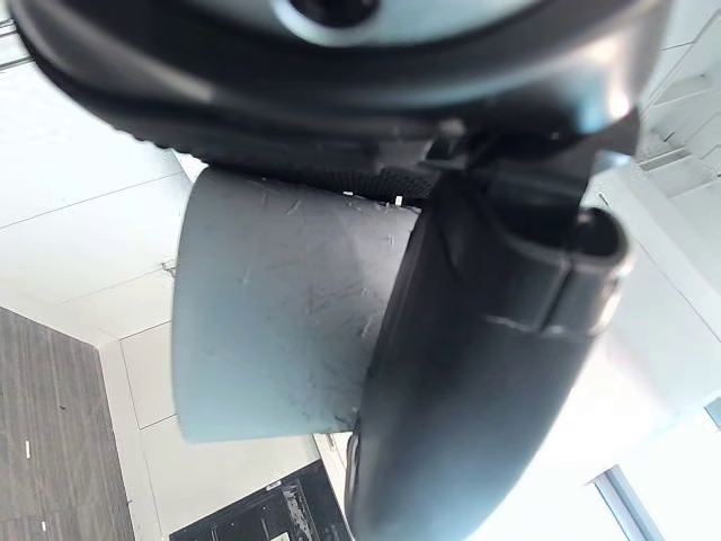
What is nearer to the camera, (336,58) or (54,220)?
(336,58)

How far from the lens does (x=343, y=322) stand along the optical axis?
73 mm

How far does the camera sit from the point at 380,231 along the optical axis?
77mm

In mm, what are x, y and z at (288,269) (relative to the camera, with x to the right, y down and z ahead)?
(-18, -3, 72)

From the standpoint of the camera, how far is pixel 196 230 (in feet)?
0.228

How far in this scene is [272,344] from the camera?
72 mm

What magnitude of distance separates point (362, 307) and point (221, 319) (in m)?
0.029

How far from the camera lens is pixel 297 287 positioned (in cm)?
7.2

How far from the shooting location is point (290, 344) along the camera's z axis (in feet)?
0.237

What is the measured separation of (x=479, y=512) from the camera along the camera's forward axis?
69mm

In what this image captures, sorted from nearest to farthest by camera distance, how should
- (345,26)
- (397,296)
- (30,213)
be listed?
(345,26), (397,296), (30,213)

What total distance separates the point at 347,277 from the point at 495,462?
45mm

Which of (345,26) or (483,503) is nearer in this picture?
(345,26)

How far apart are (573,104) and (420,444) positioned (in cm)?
5.9

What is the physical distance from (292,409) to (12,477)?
1478 mm

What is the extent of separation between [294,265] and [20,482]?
4.946 feet

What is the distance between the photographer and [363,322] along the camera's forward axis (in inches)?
2.87

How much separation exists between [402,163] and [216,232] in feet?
0.133

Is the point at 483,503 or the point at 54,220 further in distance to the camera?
the point at 54,220

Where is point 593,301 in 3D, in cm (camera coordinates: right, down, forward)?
(3.1, 0.2, 4.8)

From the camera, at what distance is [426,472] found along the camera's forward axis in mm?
65

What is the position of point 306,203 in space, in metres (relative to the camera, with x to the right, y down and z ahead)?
(-0.015, -0.018, 0.075)

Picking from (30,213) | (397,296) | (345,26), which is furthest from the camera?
(30,213)
